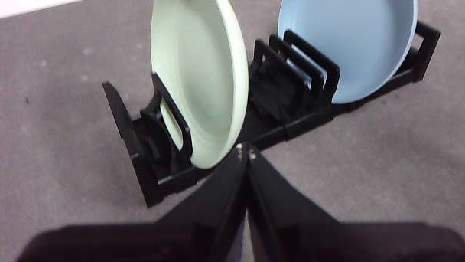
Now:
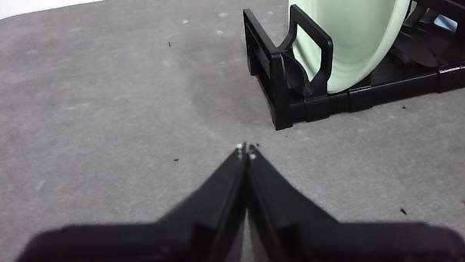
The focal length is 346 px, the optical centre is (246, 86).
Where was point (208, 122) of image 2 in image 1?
[78, 210]
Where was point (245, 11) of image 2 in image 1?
[104, 84]
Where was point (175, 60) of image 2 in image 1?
[35, 124]
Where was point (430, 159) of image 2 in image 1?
hidden
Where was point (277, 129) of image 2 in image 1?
[148, 206]
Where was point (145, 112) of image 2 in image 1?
[7, 206]
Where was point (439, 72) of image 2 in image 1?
[285, 126]
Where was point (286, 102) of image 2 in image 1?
[152, 181]
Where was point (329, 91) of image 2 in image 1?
[194, 164]
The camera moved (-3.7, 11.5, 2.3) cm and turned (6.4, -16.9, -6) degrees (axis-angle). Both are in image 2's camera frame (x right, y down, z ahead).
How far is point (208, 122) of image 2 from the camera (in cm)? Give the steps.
Match in image 1: (78, 210)
Lens distortion: small
Corrected for the turn = (78, 210) rotated by (-6.4, 16.9, 6) degrees = (174, 229)
Disparity in y = 229 - 122 = 107 px
Pixels from centre = 229 - 86 = 143 px
Depth = (focal length * move down - pixels from centre * move ahead) / disparity = (346 * 11.5 - 143 * 2.3) / 107 = (3979 - 328.9) / 107 = 3650.1 / 107 = 34.1 cm
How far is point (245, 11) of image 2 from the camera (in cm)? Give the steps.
Match in image 1: (104, 84)
Lens distortion: small
Corrected for the turn = (104, 84) rotated by (-6.4, 16.9, 6) degrees = (212, 113)
Disparity in y = 113 - 11 = 102 px
Pixels from centre = 113 - 86 = 27 px
Depth = (focal length * move down - pixels from centre * move ahead) / disparity = (346 * 11.5 - 27 * 2.3) / 102 = (3979 - 62.1) / 102 = 3916.9 / 102 = 38.4 cm
